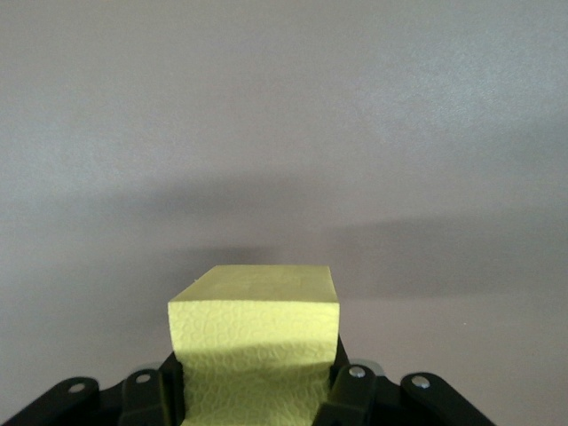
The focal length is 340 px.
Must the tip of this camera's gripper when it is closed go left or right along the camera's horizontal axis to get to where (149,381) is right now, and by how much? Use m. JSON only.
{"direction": "left", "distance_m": 0.033}

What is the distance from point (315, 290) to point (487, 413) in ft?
0.876

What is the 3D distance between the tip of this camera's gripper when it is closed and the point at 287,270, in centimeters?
3.5

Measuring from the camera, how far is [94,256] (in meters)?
0.307

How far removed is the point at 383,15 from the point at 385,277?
0.650 ft

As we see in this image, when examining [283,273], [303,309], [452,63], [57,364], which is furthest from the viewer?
[57,364]

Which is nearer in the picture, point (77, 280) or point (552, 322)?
point (552, 322)

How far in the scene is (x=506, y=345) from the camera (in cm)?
28.1

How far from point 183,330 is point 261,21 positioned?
0.228 metres

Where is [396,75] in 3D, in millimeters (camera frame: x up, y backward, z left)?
(102, -251, -81)

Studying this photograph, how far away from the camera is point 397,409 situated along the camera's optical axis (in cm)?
10.1

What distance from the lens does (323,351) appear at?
121 mm

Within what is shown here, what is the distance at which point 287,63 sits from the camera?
0.258 metres

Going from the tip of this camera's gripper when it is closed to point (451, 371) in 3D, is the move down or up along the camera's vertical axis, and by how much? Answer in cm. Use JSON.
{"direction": "down", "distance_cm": 7.4}

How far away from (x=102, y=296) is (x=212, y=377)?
0.777 ft

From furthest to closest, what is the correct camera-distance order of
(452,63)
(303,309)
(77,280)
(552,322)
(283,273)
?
1. (77,280)
2. (552,322)
3. (452,63)
4. (283,273)
5. (303,309)

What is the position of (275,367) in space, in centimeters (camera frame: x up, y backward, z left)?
(-5.5, -12.3, 0.4)

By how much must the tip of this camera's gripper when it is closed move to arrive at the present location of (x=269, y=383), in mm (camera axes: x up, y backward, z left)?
(-2, 40, -5)

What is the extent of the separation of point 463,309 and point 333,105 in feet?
0.640

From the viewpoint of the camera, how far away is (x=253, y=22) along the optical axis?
25.5cm

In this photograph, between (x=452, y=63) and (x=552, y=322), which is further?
(x=552, y=322)

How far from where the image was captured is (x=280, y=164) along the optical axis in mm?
273

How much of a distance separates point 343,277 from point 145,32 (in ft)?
0.822

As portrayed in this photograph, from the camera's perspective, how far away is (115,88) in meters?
0.276

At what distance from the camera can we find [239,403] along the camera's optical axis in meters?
0.125

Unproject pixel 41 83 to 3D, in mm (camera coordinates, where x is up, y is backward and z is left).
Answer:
(108, -282, 203)

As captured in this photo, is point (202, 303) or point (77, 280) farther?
point (77, 280)
